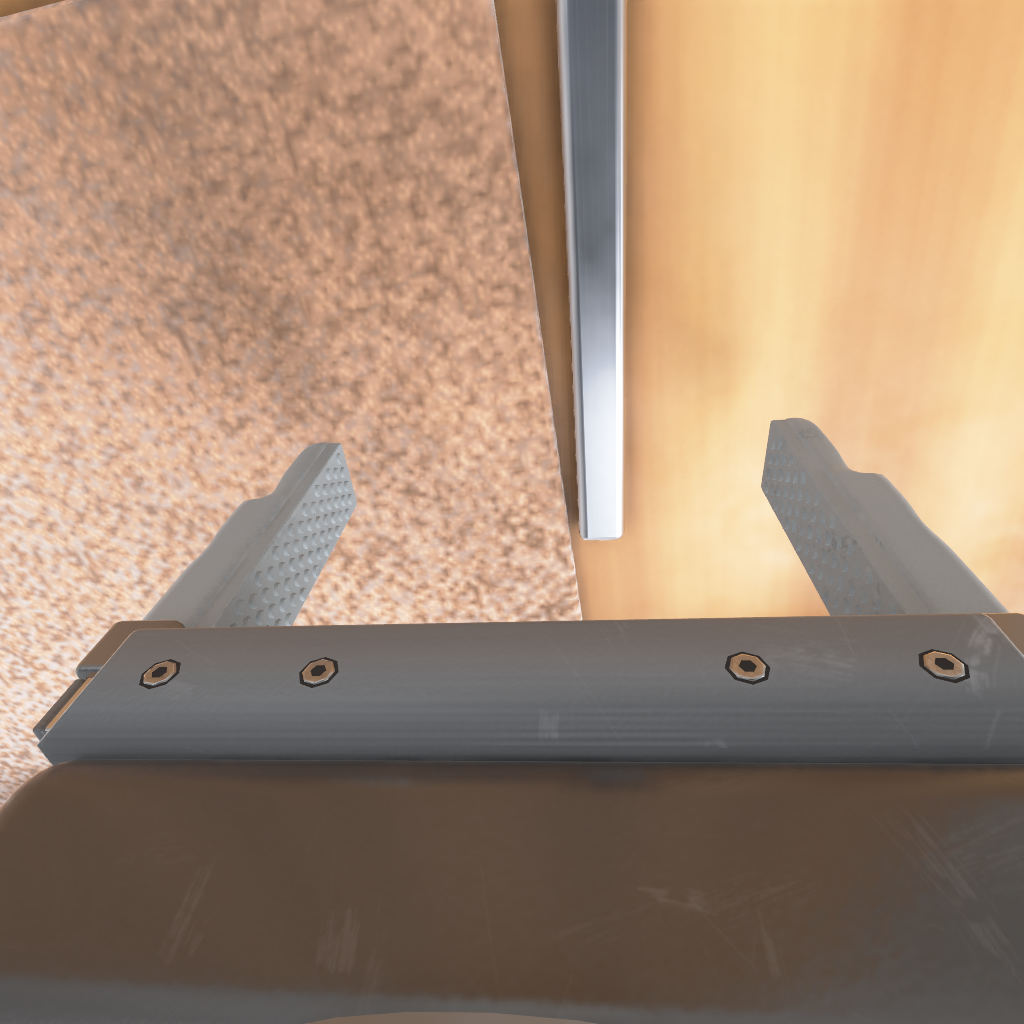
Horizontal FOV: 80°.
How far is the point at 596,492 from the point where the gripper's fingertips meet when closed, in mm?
32

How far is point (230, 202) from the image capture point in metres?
0.15

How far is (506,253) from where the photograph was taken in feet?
0.51

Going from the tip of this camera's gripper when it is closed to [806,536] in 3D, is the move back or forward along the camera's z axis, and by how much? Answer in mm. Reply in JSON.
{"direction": "back", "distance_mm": 34}

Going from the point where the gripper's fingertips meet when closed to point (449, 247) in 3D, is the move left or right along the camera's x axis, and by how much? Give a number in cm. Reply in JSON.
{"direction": "left", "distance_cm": 2.6}

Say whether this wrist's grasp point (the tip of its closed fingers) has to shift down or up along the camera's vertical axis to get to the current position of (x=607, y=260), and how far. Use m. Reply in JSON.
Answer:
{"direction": "up", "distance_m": 0.051}

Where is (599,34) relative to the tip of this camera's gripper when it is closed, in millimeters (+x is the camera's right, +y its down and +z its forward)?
(8, -89, -33)

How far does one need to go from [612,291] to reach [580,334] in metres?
0.01

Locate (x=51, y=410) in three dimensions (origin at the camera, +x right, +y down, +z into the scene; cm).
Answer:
(-14.5, -3.2, 19.1)

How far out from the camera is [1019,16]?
129mm

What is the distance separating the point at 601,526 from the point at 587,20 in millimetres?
129

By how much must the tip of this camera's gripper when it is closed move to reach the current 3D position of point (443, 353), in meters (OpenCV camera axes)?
(-0.030, -0.032, 0.009)

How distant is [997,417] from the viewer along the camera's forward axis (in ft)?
0.58

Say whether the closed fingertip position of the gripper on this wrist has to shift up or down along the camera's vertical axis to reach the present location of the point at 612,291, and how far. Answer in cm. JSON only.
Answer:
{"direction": "up", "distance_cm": 4.4}

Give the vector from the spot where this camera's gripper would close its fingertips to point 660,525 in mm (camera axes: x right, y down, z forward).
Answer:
(40, 17, 41)

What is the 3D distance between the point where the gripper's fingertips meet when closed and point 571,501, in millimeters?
41

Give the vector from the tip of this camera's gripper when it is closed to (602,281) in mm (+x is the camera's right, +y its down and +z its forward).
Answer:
(13, -46, -7)

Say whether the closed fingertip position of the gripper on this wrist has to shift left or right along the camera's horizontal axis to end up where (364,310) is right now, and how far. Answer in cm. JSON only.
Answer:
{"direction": "left", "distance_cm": 5.1}

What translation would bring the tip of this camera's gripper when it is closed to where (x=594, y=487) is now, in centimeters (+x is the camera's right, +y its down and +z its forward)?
(1.5, 0.5, 2.6)
